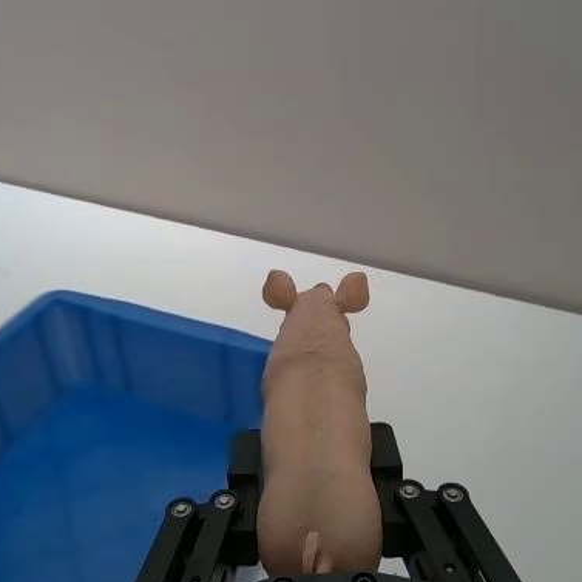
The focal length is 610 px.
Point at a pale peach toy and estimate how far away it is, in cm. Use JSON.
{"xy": [320, 508], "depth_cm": 13.9}
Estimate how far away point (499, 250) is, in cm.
50.4
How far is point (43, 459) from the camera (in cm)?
35.8
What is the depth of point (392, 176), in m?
0.51
